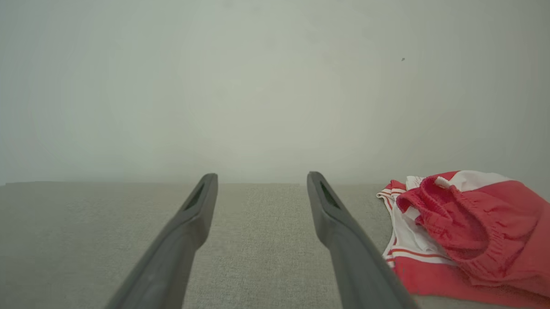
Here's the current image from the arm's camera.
Q: How far into the scene is point column 171, row 283, counting from the camera? Reply in plain English.
A: It's roughly 5.9 cm from the lens.
Q: Which has the larger distance to the camera, point column 493, row 228 or point column 81, row 138? Reply in plain English.
A: Point column 81, row 138, by depth.
Q: Camera-to-point column 258, row 202 range? Reply in plain English.
A: Estimated at 35.6 cm.
Q: Work out how far point column 435, row 132 is from the camera's viewpoint. Reply in plain English.
A: Estimated at 49.9 cm.
